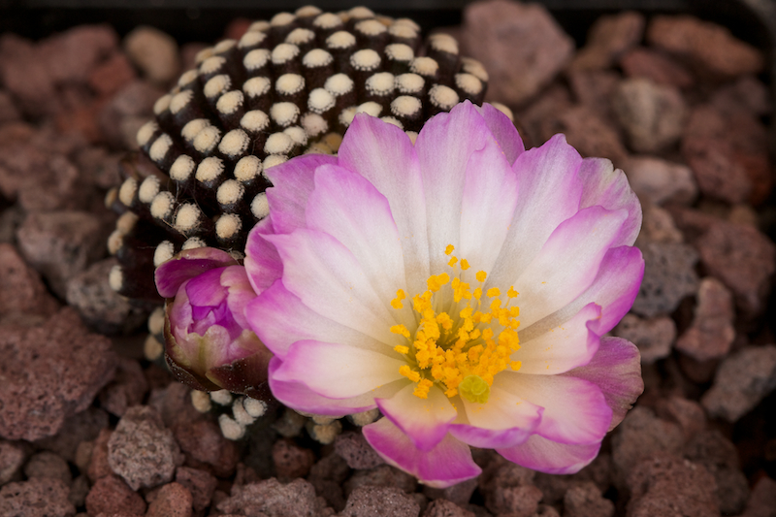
more distant: the surface at (35, 87) or the pink and white flower = the surface at (35, 87)
d(the pink and white flower near (452, 291), the flower petal near (394, 183)) = 0.011 m
the flower petal near (394, 183) distance from lens = 0.089 m
the flower center near (459, 336) / the surface at (35, 87) distance = 0.073 m
the flower center depth = 0.089 m
the surface at (169, 284) z distance from camera = 0.088 m
dist the surface at (169, 284) to the surface at (550, 323) = 0.031 m
camera-to-surface at (401, 281) distance = 0.090 m
